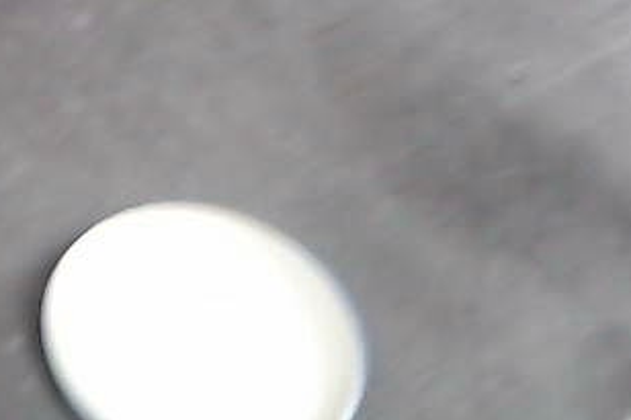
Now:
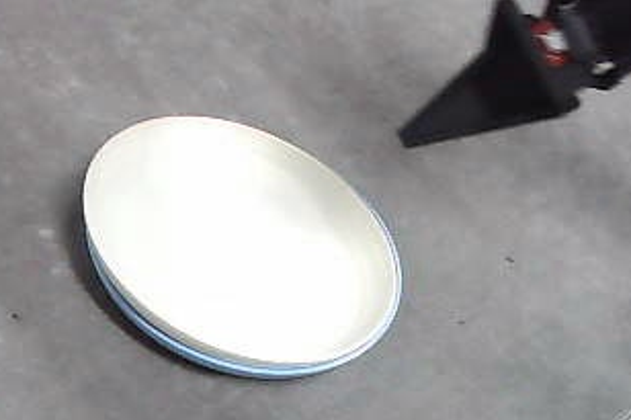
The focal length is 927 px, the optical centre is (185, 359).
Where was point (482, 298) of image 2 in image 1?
[443, 352]
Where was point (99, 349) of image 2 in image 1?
out of view
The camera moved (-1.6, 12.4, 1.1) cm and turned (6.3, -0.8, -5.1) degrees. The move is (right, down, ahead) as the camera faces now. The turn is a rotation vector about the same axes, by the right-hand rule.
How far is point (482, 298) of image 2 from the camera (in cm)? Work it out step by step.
In image 1: (443, 352)
Lens distortion: small
With the camera's turn undone = (443, 352) rotated by (-6.3, 0.8, 5.1) degrees = (454, 478)
Disparity in y = 478 - 298 = 180 px
Pixels from centre = 478 - 359 = 119 px
Depth = (focal length × move down - pixels from centre × move ahead) / disparity = (927 × 12.4 - 119 × 1.1) / 180 = (11494.8 - 130.9) / 180 = 11363.9 / 180 = 63.1 cm
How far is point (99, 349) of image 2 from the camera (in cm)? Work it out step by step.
In image 1: out of view, so can't triangulate
Depth ≈ 53.0 cm
